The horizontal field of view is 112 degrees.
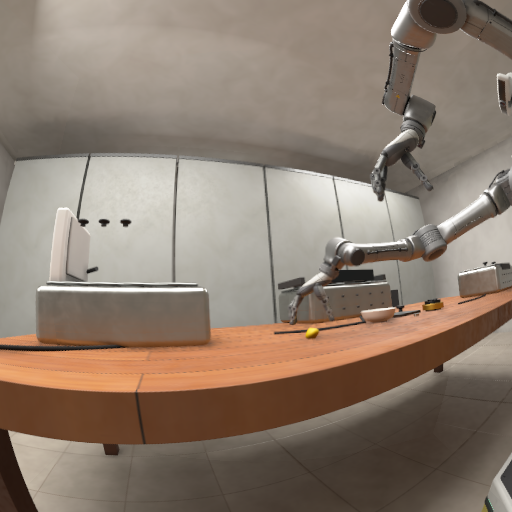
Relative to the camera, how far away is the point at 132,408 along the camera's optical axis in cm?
27.1

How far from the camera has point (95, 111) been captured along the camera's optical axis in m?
2.209

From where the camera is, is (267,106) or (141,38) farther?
(267,106)

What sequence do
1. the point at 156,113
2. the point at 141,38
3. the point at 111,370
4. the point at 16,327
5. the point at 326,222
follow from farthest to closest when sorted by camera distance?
the point at 326,222 > the point at 156,113 > the point at 16,327 > the point at 141,38 > the point at 111,370

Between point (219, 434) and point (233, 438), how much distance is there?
1.498 metres

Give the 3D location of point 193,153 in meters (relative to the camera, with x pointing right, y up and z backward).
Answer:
(-0.865, 1.418, -3.365)

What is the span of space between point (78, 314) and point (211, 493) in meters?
0.995

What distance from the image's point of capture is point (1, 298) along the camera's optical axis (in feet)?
5.370

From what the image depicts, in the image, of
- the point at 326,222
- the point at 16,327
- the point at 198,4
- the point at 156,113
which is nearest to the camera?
the point at 198,4

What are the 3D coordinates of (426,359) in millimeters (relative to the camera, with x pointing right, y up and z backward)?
(373, -226, -458)

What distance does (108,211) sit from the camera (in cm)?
220.1

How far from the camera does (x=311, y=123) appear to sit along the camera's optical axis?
286.8 centimetres

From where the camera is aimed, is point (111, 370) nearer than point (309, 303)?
Yes

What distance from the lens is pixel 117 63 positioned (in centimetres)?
168.2

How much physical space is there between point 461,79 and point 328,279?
3034 mm

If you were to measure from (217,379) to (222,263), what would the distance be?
214.7 centimetres

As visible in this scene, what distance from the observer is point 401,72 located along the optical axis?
0.405 m

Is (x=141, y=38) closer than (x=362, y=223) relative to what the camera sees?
Yes

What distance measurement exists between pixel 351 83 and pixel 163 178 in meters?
2.181

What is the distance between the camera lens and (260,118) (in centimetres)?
276.1

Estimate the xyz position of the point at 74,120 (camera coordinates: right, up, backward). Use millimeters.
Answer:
(-2106, 1572, -2240)

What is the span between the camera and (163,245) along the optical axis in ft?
7.631

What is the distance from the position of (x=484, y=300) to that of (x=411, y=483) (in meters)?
0.986
